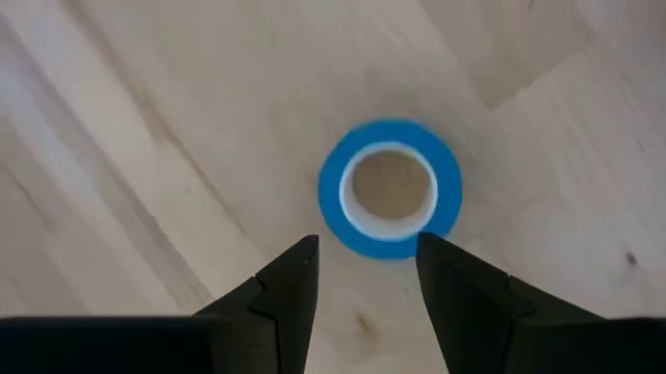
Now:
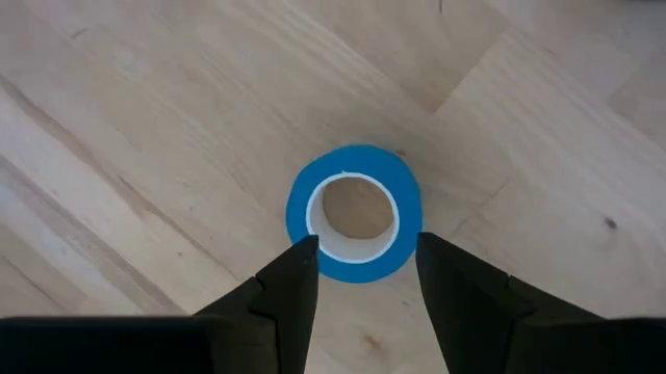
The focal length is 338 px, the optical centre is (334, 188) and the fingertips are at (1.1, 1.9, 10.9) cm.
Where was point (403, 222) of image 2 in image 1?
[439, 206]
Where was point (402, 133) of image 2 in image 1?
[454, 121]
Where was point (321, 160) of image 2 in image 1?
[367, 127]
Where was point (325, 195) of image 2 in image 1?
[358, 167]
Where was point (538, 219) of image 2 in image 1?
[564, 239]
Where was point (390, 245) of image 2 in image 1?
[419, 229]
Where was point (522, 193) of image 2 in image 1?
[556, 210]
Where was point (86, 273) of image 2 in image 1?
[81, 187]
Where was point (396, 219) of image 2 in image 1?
[433, 202]
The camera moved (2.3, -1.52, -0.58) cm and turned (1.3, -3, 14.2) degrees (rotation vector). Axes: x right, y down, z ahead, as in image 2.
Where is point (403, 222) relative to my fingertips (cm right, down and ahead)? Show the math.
Same point in image 1: (439, 206)
Lens distortion: small
Corrected for the turn = (439, 206) rotated by (-1.3, 3, -14.2) degrees = (461, 185)
Disparity in x = 461 - 403 = 58 px
Pixels from centre = 461 - 334 = 127 px
Depth = (focal length * move right - pixels from centre * move ahead) / disparity = (338 * 2.3 - 127 * (-0.58)) / 58 = (777.4 - (-73.66)) / 58 = 851.06 / 58 = 14.7 cm
Right of the camera = (x - centre x) * depth / focal length = (403 - 334) * 14.7 / 338 = 3.0 cm
Down from the camera = (y - centre y) * depth / focal length = (222 - 188) * 14.7 / 338 = 1.5 cm
From the fingertips = (right, down, depth) - fingertips = (3.0, 1.5, 14.7) - (1.1, 1.9, 10.9) = (1.9, -0.4, 3.8) cm
Would the fingertips close on that exact spot? no
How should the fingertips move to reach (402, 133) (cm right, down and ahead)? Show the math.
Same point in image 1: (454, 121)
Lens distortion: small
Corrected for the turn = (454, 121) rotated by (-1.3, 3, -14.2) degrees = (454, 98)
Disparity in x = 454 - 402 = 52 px
Pixels from centre = 454 - 334 = 120 px
Depth = (focal length * move right - pixels from centre * move ahead) / disparity = (338 * 2.3 - 120 * (-0.58)) / 52 = (777.4 - (-69.6)) / 52 = 847 / 52 = 16.3 cm
Right of the camera = (x - centre x) * depth / focal length = (402 - 334) * 16.3 / 338 = 3.3 cm
Down from the camera = (y - centre y) * depth / focal length = (133 - 188) * 16.3 / 338 = -2.7 cm
From the fingertips = (right, down, depth) - fingertips = (3.3, -2.7, 16.3) - (1.1, 1.9, 10.9) = (2.2, -4.6, 5.4) cm
Would the fingertips close on that exact spot? no
